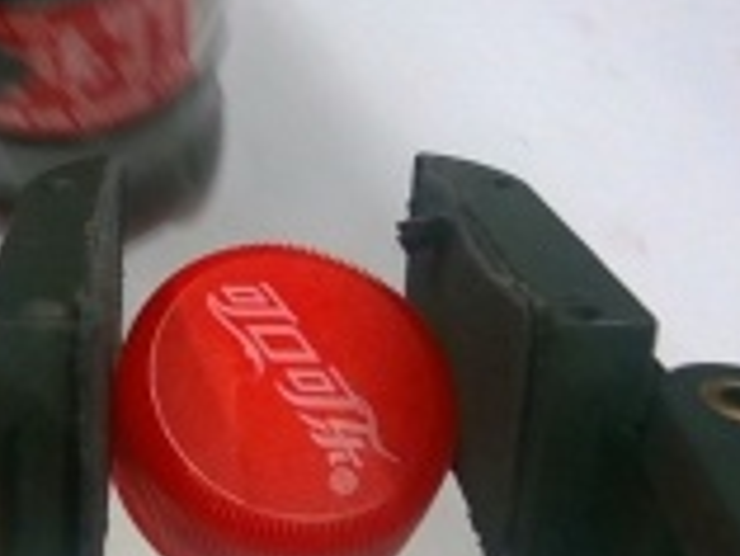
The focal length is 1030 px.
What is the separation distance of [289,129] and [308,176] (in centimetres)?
1.7

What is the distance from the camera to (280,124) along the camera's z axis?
0.308 meters

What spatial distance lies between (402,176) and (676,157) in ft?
0.268

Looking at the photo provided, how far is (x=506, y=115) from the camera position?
1.053ft

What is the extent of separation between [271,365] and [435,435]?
0.047 feet

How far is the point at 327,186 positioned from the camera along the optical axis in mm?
302

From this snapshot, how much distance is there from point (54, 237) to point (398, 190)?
9.02 inches

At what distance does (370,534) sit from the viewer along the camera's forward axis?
80 mm

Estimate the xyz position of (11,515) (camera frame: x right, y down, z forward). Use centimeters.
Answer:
(-2.6, 1.7, 7.2)

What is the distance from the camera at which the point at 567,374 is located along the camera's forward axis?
77 millimetres

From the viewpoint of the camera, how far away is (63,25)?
0.141 meters

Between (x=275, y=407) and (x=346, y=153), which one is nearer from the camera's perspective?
(x=275, y=407)

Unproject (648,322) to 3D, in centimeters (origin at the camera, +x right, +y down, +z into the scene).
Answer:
(1.9, 0.3, 7.6)

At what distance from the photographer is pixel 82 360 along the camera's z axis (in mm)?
71

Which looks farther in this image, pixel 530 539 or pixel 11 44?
pixel 11 44

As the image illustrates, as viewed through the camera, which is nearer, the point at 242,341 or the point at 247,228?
the point at 242,341

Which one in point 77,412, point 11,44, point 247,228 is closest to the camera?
point 77,412

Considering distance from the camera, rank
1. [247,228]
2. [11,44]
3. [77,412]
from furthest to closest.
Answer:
1. [247,228]
2. [11,44]
3. [77,412]

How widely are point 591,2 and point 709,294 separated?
10.3 centimetres

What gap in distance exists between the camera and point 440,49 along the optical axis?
1.075 ft

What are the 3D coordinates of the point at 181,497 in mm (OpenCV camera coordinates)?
(-14, 16, 78)

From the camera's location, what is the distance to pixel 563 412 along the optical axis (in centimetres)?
7.8
